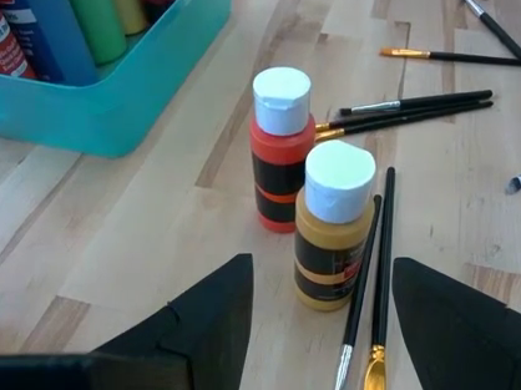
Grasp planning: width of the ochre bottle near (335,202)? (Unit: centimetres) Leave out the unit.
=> 3.2
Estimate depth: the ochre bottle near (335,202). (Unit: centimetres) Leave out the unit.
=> 15.8
